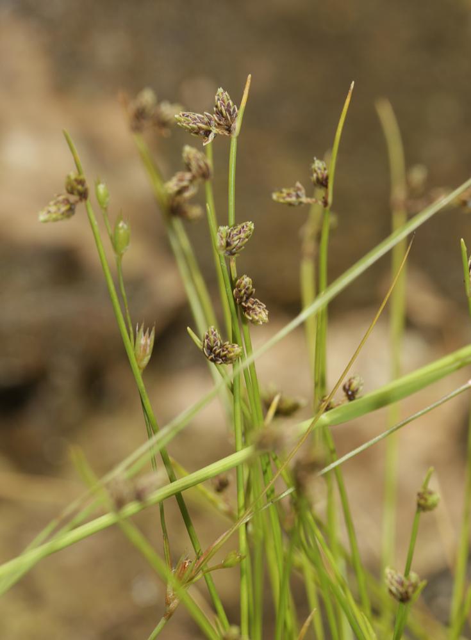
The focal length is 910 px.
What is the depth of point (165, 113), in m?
0.14
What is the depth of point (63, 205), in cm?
11.8
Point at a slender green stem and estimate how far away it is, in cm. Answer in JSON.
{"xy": [141, 388], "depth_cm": 11.1}
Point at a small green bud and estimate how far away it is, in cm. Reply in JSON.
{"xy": [143, 346], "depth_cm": 11.1}
